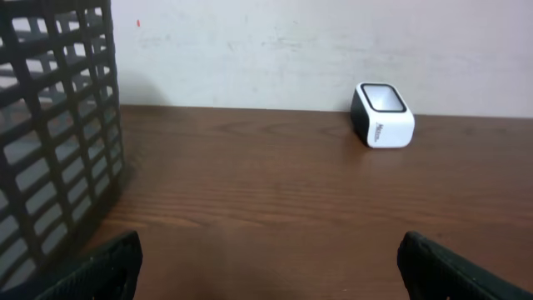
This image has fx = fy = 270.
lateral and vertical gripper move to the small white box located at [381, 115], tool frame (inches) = right by 7.9, then down by 3.2
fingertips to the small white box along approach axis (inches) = 15.2
